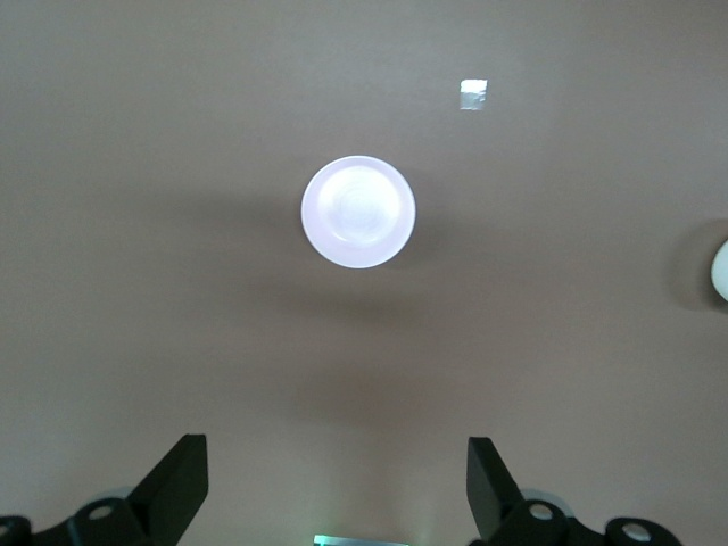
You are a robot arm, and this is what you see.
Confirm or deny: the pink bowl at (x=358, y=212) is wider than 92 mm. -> yes
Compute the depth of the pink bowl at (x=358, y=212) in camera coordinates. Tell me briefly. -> The pink bowl at (x=358, y=212) is at a depth of 51.2 cm.
